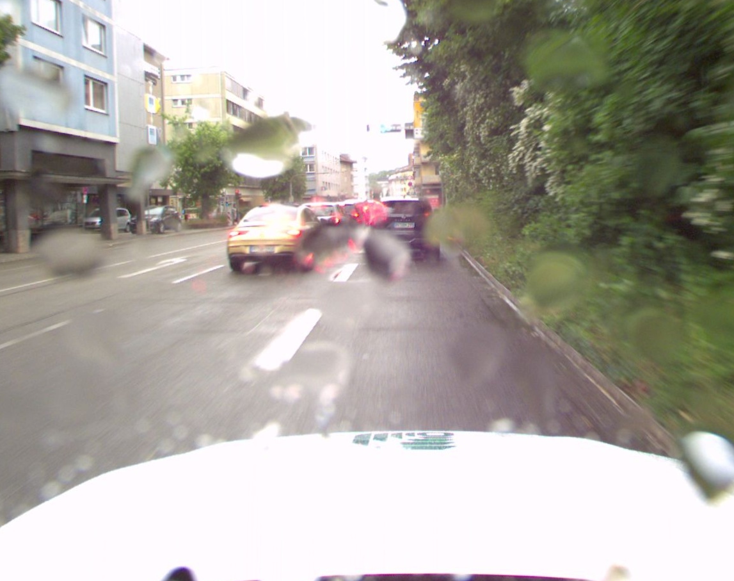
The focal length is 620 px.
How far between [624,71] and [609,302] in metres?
2.03

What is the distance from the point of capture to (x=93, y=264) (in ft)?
54.9

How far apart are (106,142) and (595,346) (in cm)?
2897

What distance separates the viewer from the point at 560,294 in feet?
22.2

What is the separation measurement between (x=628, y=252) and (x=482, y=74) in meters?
7.78

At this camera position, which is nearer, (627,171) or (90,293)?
(627,171)

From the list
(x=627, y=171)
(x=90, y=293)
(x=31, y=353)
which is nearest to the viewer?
(x=627, y=171)

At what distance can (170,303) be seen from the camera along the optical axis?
9.68 metres

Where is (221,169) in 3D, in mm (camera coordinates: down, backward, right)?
(-8922, -45555, -10672)

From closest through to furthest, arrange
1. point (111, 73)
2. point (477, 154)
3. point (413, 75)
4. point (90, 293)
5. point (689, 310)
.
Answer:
point (689, 310) → point (90, 293) → point (477, 154) → point (413, 75) → point (111, 73)

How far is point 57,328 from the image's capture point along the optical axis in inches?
313

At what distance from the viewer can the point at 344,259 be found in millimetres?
15542

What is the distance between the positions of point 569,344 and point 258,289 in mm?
6105

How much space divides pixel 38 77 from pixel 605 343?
25707 mm

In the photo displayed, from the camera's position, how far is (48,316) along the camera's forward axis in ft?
28.8

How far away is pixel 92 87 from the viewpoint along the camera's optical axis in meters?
28.3

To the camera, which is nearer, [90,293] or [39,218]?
[90,293]

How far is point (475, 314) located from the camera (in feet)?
27.1

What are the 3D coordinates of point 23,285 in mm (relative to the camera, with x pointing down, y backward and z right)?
(-177, -12517, -6644)

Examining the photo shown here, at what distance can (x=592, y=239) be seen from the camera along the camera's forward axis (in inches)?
242

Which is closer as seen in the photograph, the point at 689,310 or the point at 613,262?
the point at 689,310

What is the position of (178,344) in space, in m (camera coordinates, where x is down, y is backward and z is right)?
(0.53, -6.94, -2.00)

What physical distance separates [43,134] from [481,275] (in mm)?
20201
